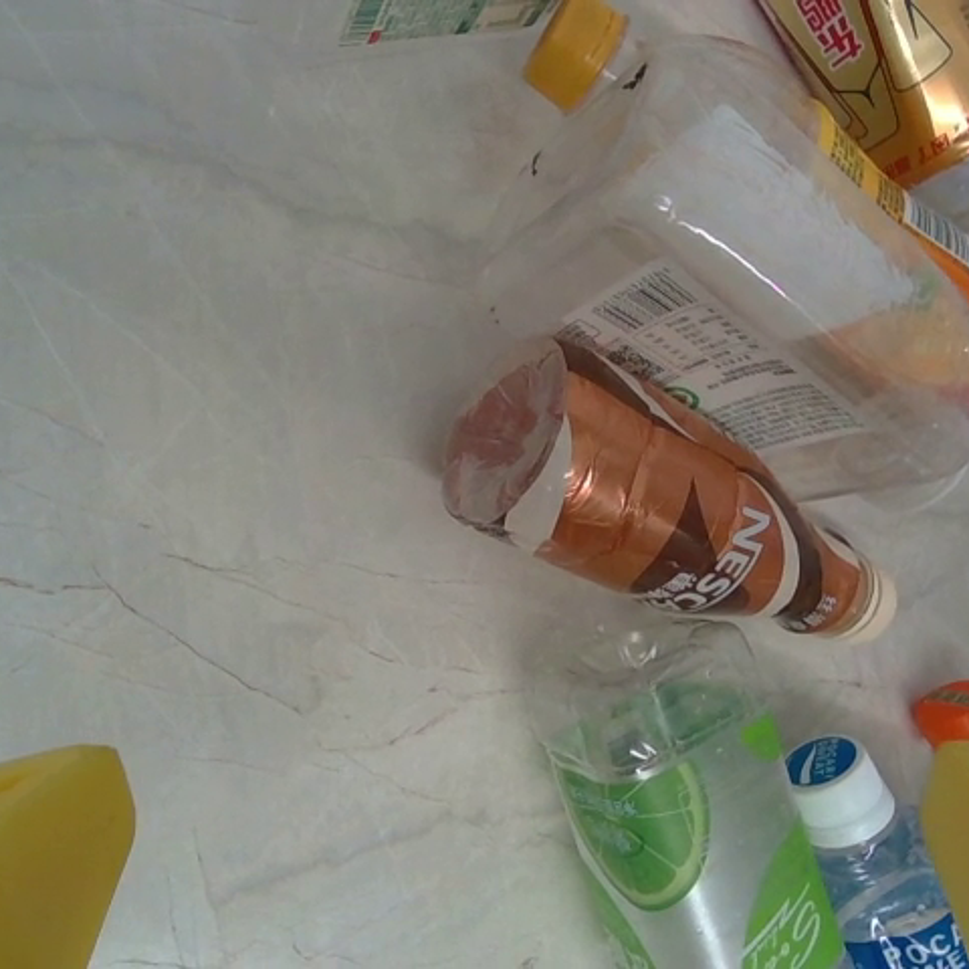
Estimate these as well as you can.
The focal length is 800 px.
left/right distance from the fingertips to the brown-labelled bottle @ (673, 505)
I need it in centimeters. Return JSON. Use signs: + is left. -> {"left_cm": -3.8}
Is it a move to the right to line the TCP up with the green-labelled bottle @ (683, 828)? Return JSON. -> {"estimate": true}
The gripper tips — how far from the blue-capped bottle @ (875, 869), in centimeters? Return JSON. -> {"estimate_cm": 19.8}
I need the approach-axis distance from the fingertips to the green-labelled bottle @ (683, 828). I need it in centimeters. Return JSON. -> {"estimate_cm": 7.2}
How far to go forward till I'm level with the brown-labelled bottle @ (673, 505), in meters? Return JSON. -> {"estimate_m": 0.111}
